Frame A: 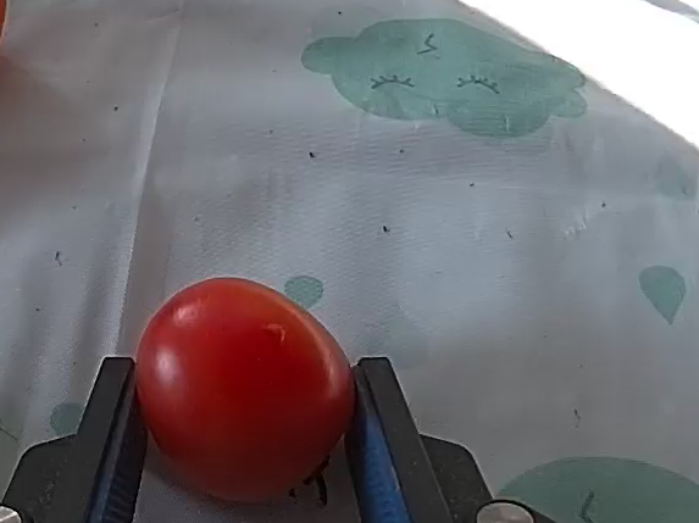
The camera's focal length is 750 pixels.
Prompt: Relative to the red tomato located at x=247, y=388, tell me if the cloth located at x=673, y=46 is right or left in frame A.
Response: right

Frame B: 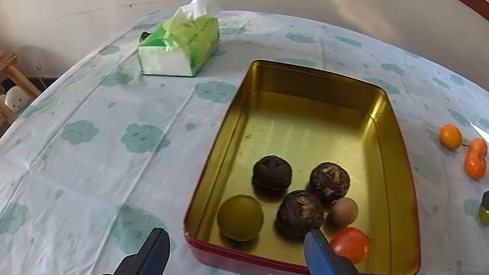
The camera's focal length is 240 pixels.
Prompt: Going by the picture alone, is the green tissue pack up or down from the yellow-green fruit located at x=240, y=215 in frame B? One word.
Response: up

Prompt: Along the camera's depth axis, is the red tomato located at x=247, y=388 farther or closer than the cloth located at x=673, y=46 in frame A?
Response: closer

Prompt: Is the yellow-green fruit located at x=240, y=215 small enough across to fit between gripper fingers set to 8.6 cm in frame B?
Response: yep

